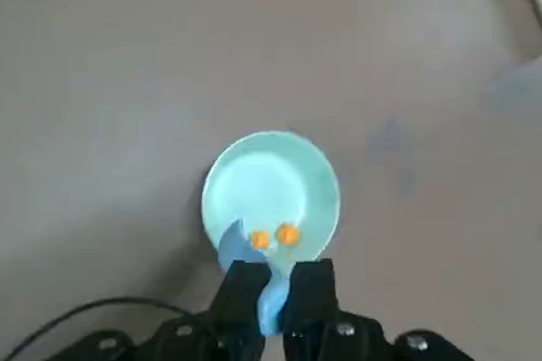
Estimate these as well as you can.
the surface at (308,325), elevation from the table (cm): 27.2
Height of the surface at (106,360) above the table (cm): 27.4
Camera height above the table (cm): 37.7
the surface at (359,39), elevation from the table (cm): 0.0
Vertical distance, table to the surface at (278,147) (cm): 2.3
